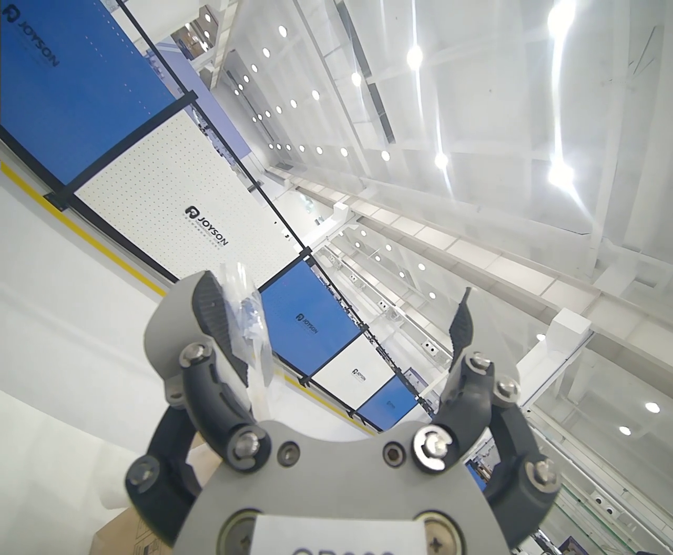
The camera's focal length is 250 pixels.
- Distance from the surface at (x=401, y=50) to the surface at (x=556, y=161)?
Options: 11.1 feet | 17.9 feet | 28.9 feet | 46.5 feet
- 17.9 feet
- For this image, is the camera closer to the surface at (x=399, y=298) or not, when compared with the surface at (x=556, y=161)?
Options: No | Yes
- No
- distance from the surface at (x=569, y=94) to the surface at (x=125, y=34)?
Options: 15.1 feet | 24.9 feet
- 24.9 feet
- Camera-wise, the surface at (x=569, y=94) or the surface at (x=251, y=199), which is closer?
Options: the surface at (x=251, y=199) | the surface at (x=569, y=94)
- the surface at (x=251, y=199)
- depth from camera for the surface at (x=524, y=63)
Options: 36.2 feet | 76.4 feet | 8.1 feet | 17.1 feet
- 17.1 feet
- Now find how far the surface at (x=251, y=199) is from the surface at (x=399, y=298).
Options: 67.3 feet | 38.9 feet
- 38.9 feet
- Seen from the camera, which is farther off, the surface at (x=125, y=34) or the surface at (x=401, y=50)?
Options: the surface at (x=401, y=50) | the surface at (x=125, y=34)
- the surface at (x=401, y=50)
